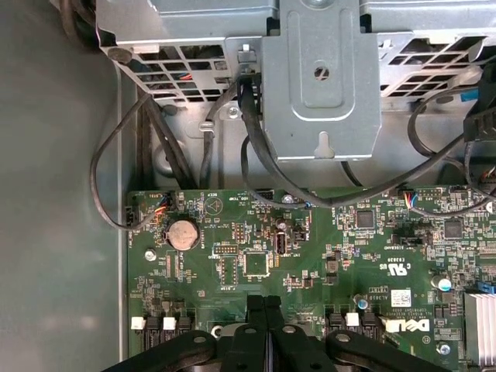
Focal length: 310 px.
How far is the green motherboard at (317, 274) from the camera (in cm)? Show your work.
True size ~ 23.6 cm
Edges: (128, 266), (483, 282)
Size in pixels = sqrt((483 - 128)**2 + (282 - 266)**2) = 355 px
Depth = focal length * true size / size in pixels = 310 * 23.6 / 355 = 20.6 cm
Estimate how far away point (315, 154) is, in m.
0.128
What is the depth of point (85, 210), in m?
0.168
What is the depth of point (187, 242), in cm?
20.4
